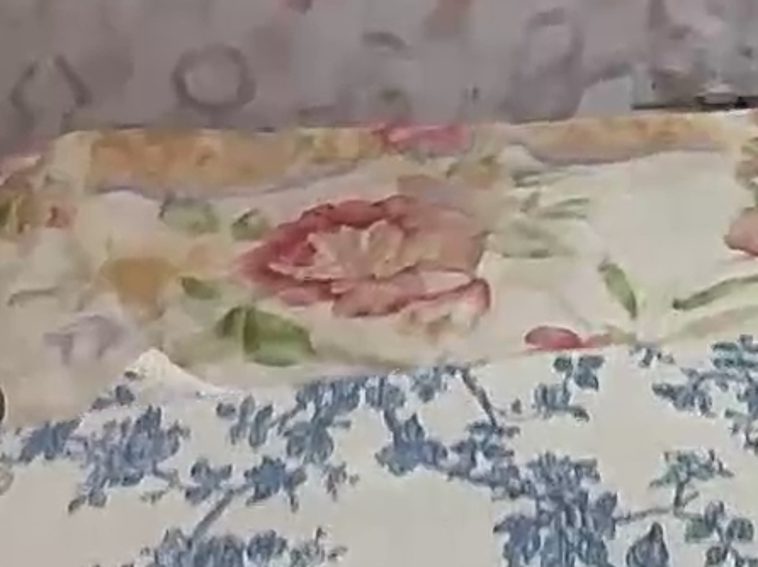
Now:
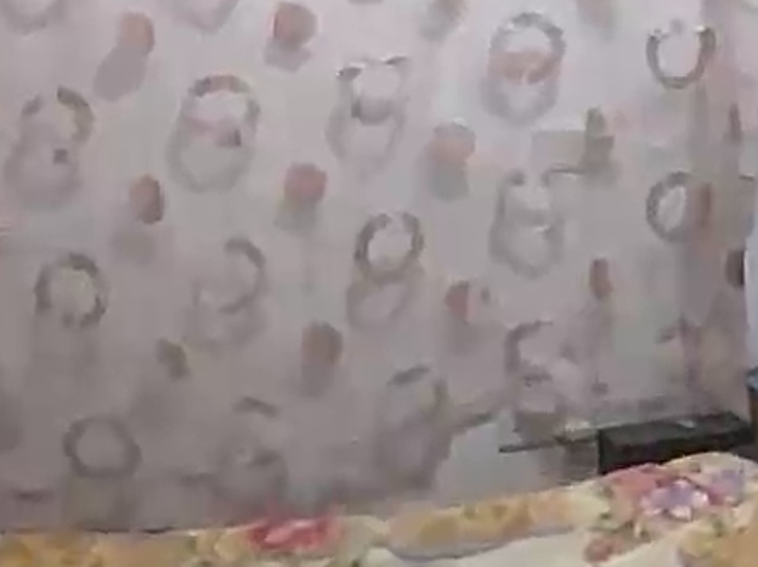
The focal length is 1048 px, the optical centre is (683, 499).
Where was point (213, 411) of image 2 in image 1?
[337, 44]
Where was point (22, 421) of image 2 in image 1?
[131, 54]
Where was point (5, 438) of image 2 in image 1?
[111, 72]
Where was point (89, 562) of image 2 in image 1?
[194, 155]
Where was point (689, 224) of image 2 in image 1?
out of view
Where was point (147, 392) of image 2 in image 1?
[267, 24]
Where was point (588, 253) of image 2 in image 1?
out of view
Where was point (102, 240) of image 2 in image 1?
out of view
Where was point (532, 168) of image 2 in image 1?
out of view
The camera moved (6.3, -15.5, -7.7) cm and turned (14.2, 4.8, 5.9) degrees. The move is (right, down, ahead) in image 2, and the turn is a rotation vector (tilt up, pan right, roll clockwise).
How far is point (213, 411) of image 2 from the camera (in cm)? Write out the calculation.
In image 1: (337, 44)
Lens distortion: too large to triangulate
Depth ≈ 195.8 cm
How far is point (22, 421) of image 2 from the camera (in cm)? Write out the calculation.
In image 1: (131, 54)
Lens distortion: too large to triangulate
Depth ≈ 177.6 cm
